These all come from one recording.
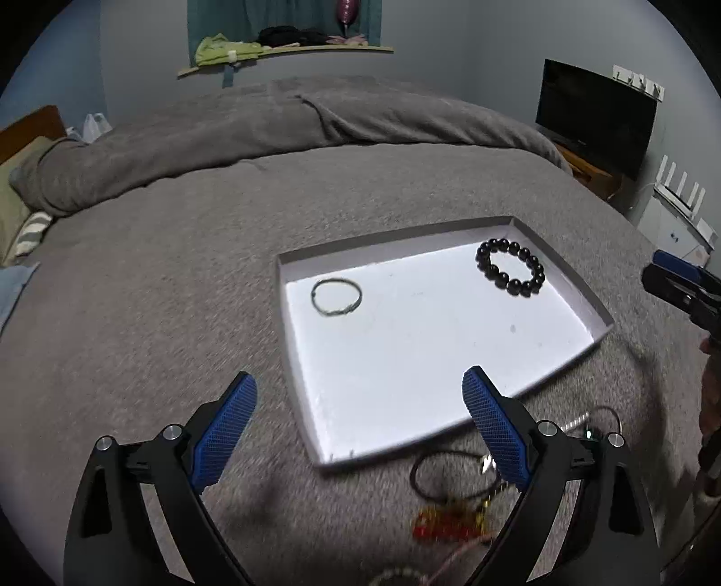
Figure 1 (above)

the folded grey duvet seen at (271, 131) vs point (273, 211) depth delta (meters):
0.154
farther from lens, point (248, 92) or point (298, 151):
point (248, 92)
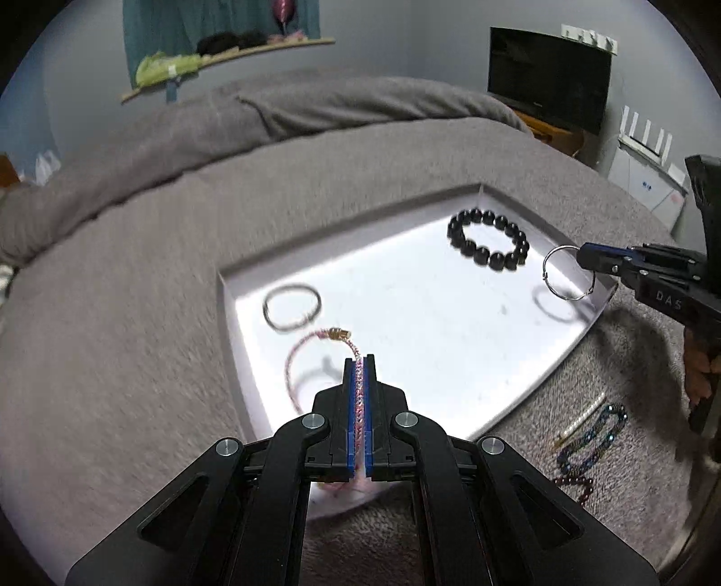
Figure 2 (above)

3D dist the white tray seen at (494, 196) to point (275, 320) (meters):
0.259
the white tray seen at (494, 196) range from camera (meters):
0.271
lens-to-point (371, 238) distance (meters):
0.254
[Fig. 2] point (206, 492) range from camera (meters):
0.044
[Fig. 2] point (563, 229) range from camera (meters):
0.268
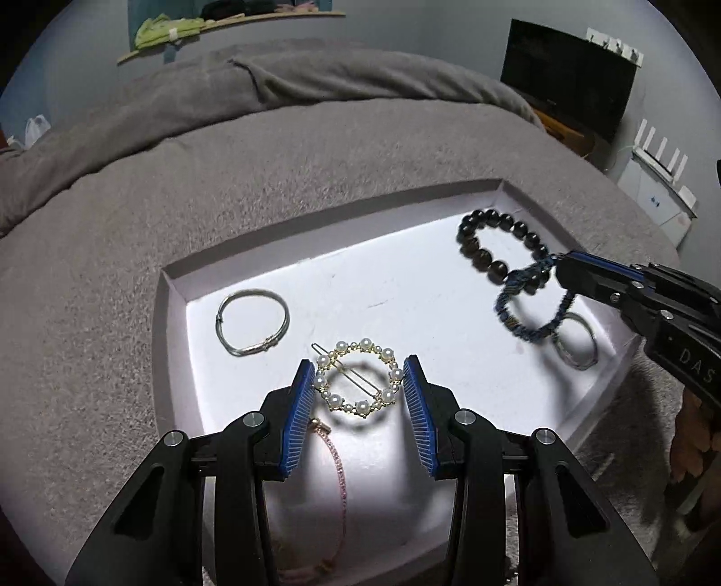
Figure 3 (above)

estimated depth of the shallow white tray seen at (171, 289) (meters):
0.147
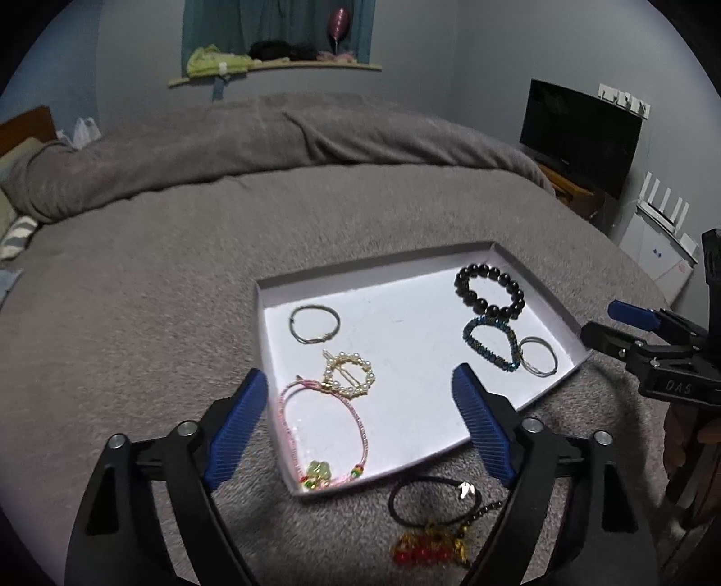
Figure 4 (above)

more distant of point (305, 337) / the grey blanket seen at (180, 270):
grey blanket seen at (180, 270)
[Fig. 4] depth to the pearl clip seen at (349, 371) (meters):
0.221
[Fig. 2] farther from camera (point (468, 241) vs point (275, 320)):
point (468, 241)
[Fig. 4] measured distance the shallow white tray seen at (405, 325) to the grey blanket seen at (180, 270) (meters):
0.288
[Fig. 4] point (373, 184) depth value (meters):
0.517
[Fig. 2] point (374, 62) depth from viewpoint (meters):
1.670
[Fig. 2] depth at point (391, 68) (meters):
1.751
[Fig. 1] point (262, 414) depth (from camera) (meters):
0.183
